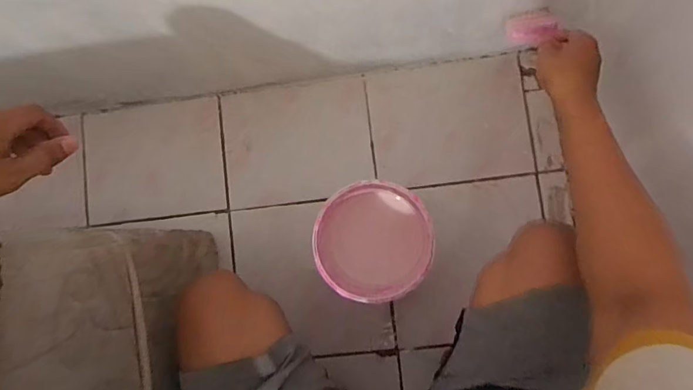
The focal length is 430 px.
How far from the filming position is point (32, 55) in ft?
2.139

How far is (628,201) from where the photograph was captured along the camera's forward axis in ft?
1.368

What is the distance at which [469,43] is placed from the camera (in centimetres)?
75.4

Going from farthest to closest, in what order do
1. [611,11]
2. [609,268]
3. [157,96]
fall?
1. [157,96]
2. [611,11]
3. [609,268]

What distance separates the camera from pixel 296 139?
2.920ft

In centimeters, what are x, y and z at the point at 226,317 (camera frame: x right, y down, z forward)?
(-16.4, 16.8, 59.5)

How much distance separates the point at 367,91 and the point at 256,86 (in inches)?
8.74

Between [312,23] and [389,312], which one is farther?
[389,312]

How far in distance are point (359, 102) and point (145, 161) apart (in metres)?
0.468

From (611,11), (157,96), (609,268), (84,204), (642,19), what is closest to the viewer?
(609,268)

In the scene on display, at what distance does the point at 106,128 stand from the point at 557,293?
90.8 centimetres

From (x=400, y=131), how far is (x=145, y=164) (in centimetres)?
53.9

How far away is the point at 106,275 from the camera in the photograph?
509mm

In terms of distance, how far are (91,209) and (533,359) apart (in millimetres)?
870

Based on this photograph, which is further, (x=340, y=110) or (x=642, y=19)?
(x=340, y=110)

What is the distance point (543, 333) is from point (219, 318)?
16.03 inches

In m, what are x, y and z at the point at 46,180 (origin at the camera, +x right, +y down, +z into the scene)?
(-0.594, -0.030, 0.861)

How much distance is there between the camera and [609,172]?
43.8 centimetres

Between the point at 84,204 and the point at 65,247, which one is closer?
the point at 65,247

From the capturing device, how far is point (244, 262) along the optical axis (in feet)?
2.852

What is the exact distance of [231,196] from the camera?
2.889 ft

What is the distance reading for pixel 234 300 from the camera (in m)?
0.601

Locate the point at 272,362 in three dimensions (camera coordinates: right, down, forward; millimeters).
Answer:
(-94, 212, 553)
